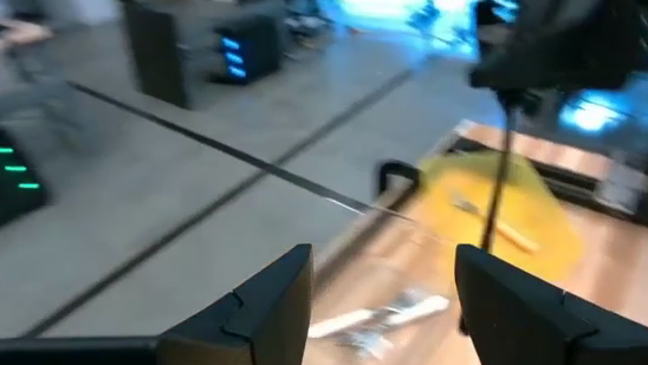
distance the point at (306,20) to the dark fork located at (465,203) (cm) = 415.2
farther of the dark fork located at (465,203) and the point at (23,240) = point at (23,240)
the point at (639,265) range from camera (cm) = 53.2
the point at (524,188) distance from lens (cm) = 67.1
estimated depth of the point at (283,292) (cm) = 7.5
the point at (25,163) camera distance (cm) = 217.1
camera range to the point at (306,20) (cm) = 437.0
